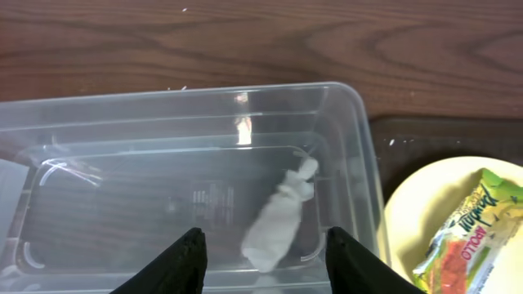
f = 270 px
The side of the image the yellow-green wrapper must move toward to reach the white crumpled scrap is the left.
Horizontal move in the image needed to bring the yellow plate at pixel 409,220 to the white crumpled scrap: left.
